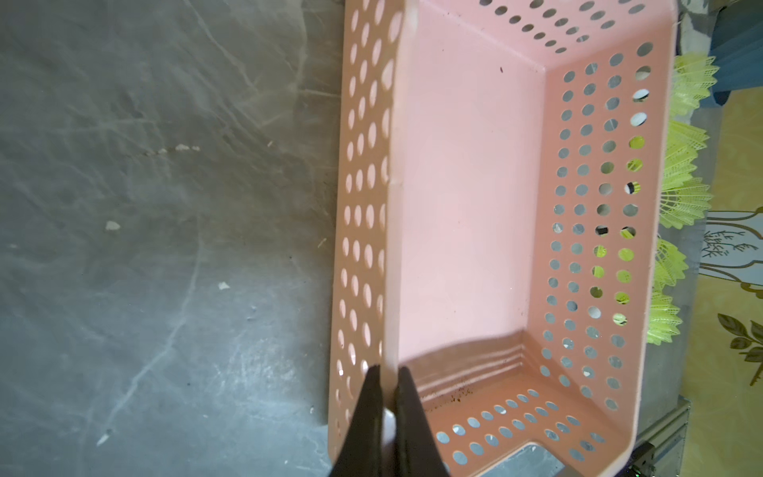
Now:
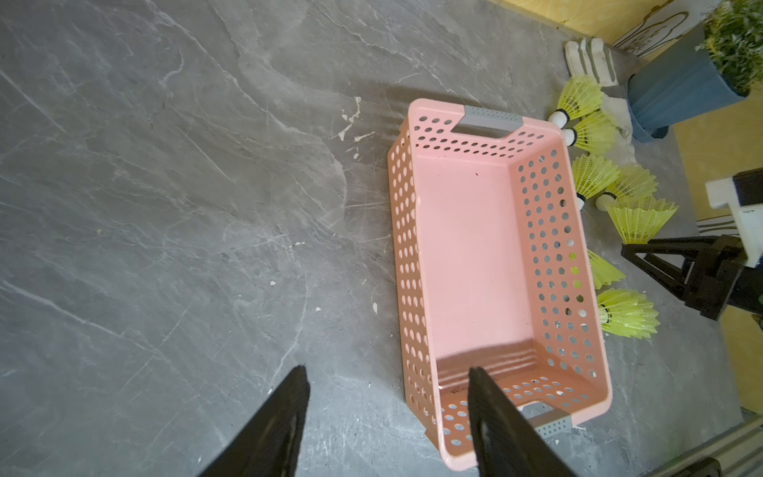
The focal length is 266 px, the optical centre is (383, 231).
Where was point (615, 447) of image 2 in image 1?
hidden
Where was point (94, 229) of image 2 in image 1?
out of view
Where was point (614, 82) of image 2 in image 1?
[704, 10]
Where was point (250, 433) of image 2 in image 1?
on the gripper
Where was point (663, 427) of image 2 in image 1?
hidden
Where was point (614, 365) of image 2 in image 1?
hidden
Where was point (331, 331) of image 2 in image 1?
[248, 327]
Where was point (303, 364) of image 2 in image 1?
[185, 386]
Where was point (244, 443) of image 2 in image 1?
on the gripper
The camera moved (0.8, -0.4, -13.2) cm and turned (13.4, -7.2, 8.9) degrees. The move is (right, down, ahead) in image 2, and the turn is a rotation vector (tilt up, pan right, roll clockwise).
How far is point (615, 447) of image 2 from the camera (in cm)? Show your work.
Same point in image 1: hidden, so can't triangulate
Estimated depth ≈ 37.5 cm
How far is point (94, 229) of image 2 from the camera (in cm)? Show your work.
Same point in image 1: out of view, so can't triangulate
Estimated depth ≈ 21.6 cm
